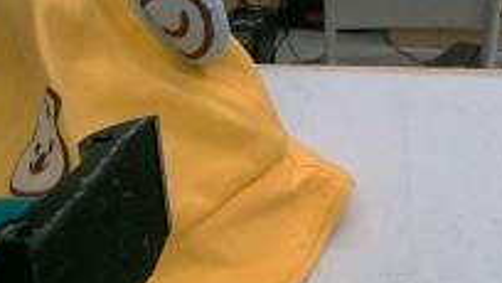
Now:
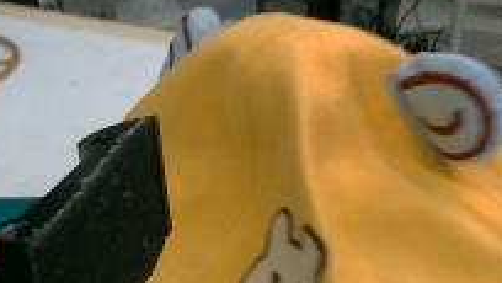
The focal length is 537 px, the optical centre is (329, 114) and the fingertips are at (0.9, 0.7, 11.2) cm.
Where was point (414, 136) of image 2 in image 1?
[164, 45]
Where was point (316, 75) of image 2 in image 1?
out of view
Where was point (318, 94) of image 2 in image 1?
[55, 0]
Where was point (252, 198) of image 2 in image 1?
[27, 103]
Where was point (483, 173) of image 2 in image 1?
[228, 71]
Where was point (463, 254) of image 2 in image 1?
[210, 127]
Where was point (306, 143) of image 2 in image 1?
[42, 35]
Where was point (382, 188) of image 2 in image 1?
[132, 80]
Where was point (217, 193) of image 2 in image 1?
[0, 108]
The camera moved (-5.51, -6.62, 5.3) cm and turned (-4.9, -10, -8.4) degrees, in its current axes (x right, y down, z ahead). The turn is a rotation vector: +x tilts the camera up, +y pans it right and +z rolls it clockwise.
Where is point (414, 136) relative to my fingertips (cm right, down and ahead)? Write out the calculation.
Match in image 1: (164, 45)
Lens distortion: small
Corrected for the turn = (164, 45) rotated by (4.9, 10, 8.4) degrees = (275, -15)
Shift in y = -15 - 136 = -151 px
Pixels from centre = -15 - 114 = -129 px
Depth = (focal length * move down - pixels from centre * move ahead) / shift = (537 * (-6.62) - (-129) * 5.3) / (-151) = (-3554.94 - (-683.7)) / (-151) = -2871.24 / (-151) = 19.0 cm
Right of the camera = (x - centre x) * depth / focal length = (414 - 329) * 19.0 / 537 = 3.0 cm
Down from the camera = (y - centre y) * depth / focal length = (136 - 114) * 19.0 / 537 = 0.8 cm
Offset = (right, down, depth) - fingertips = (3.0, 0.8, 19.0) - (0.9, 0.7, 11.2) = (2.1, 0.1, 7.8) cm
Would the fingertips close on that exact spot? no
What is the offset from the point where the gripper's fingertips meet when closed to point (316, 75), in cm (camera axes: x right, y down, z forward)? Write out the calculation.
Match in image 1: out of view, so can't triangulate
Depth by eye: about 15.9 cm
Right of the camera = (x - centre x) * depth / focal length = (316 - 329) * 15.9 / 537 = -0.4 cm
Down from the camera = (y - centre y) * depth / focal length = (75 - 114) * 15.9 / 537 = -1.2 cm
Offset = (right, down, depth) - fingertips = (-0.4, -1.2, 15.9) - (0.9, 0.7, 11.2) = (-1.3, -1.9, 4.7) cm
Would the fingertips close on that exact spot? no
